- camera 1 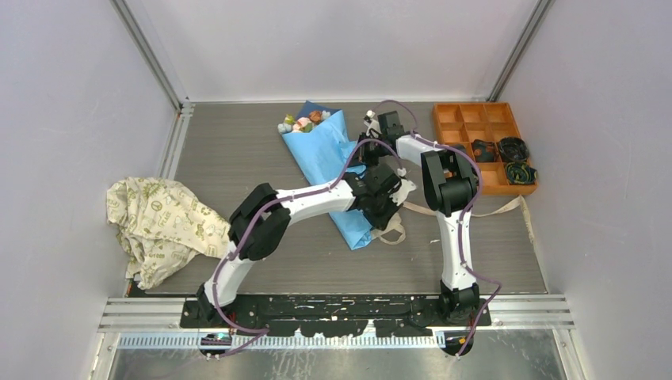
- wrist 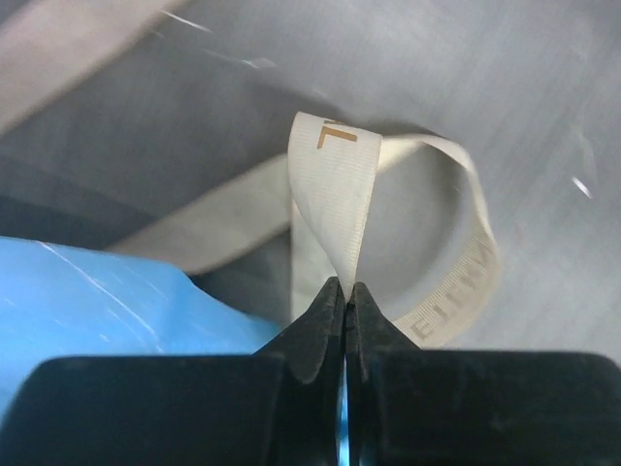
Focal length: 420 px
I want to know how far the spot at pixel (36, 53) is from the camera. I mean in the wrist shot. ~0.127 m
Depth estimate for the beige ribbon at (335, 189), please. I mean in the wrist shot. ~0.123 m
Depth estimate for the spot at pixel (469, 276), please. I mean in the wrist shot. ~0.173 m
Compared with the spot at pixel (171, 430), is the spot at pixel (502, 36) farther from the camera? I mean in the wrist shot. yes
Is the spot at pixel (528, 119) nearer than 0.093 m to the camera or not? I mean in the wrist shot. no
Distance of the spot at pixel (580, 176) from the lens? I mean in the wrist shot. ~0.168 m
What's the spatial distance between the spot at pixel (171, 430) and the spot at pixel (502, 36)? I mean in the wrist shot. ~0.161 m
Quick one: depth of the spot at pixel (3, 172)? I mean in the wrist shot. ~0.137 m
